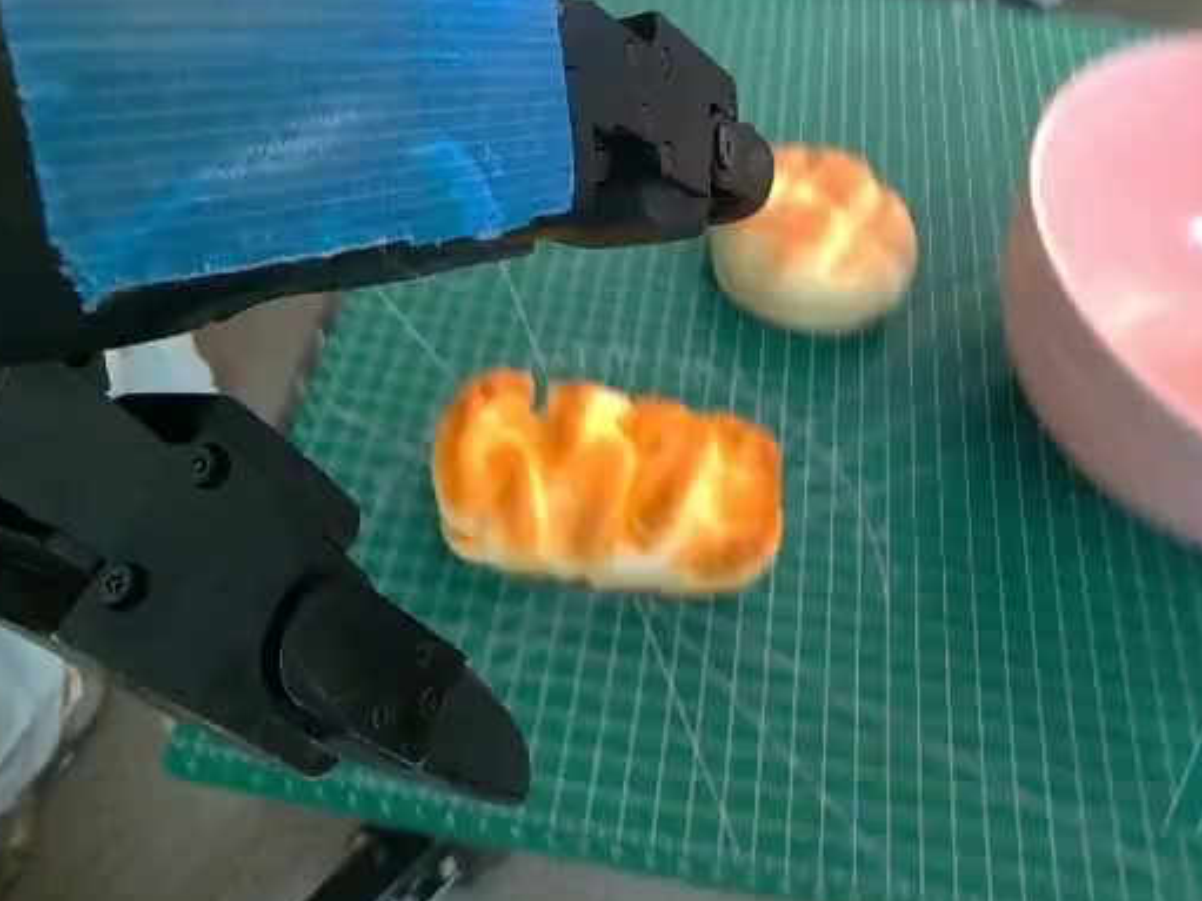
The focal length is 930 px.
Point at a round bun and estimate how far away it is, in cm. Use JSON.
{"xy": [815, 241], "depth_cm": 32.7}
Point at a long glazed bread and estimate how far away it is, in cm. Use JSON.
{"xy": [608, 483], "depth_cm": 27.1}
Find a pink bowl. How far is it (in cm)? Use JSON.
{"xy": [1198, 309], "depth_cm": 34.2}
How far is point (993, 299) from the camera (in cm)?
37.1
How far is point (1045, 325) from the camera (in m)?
0.275
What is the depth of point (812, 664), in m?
0.287
